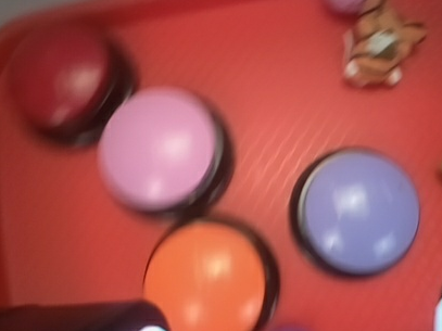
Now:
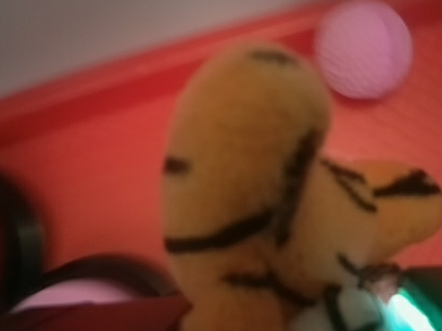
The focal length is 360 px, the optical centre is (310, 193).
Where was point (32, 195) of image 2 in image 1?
[133, 59]
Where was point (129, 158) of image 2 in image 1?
[203, 42]
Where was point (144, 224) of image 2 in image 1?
[208, 82]
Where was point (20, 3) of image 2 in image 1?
out of view
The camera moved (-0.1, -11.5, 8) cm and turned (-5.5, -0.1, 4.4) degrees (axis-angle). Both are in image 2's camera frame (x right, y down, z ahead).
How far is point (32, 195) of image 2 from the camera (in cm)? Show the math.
In image 1: (133, 59)
Lens distortion: too large to triangulate
Depth by eye ≈ 16.9 cm
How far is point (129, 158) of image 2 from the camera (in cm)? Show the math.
In image 1: (203, 42)
Lens distortion: small
Without the rotation = (203, 42) rotated by (5.5, 0.1, -4.4) degrees = (186, 9)
Disparity in y = 9 − 158 = -149 px
Pixels from centre = 9 − 193 = -184 px
Depth = (focal length × move down − pixels from centre × move ahead) / disparity = (360 × (-11.5) − (-184) × 8) / (-149) = (-4140 − (-1472)) / (-149) = -2668 / (-149) = 17.9 cm
